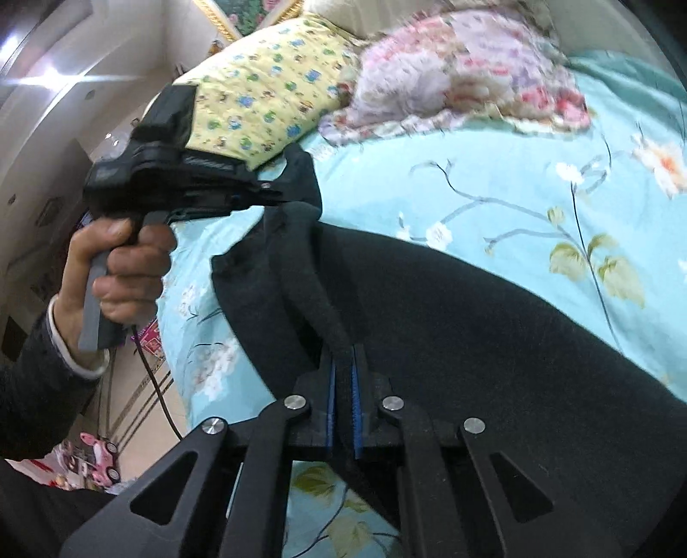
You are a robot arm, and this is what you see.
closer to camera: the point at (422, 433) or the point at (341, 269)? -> the point at (422, 433)
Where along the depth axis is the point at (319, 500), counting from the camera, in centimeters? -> 12.6 centimetres
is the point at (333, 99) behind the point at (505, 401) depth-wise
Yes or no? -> yes
